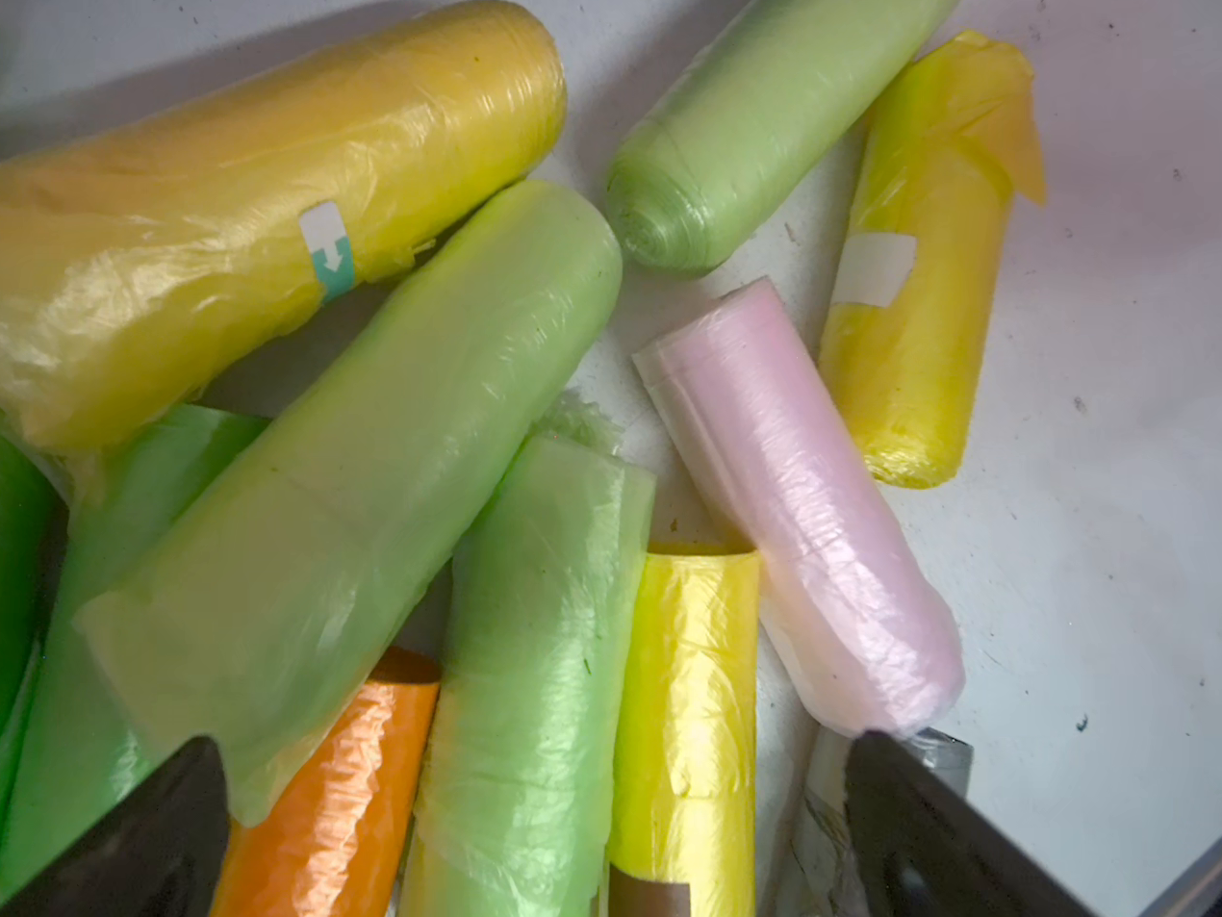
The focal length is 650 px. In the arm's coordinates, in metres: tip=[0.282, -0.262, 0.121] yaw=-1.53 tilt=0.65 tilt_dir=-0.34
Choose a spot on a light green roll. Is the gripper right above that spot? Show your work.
Light green roll: pixel (503, 871)
Spot straight below the gripper: (451, 658)
Gap right in the image ≈ 0.011 m
Gap up in the image ≈ -0.043 m
Image right, in the arm's axes = (cos(yaw), sin(yaw)) = (cos(-1.53), sin(-1.53)) = (0.041, -0.999)
Image up, in the arm's axes = (-sin(yaw), cos(yaw)) = (0.999, 0.041)
Move = gap right * image right + gap up * image up = 0.011 * (0.041, -0.999) + (-0.043) * (0.999, 0.041) = (-0.043, -0.013) m
Goal = tip + move = (0.282, -0.262) + (-0.043, -0.013) = (0.239, -0.275) m
Length of the move = sqrt((-0.043)^2 + (-0.013)^2) = 0.045 m
Lined up (within 0.02 m)? 0.045 >= 0.02, so no
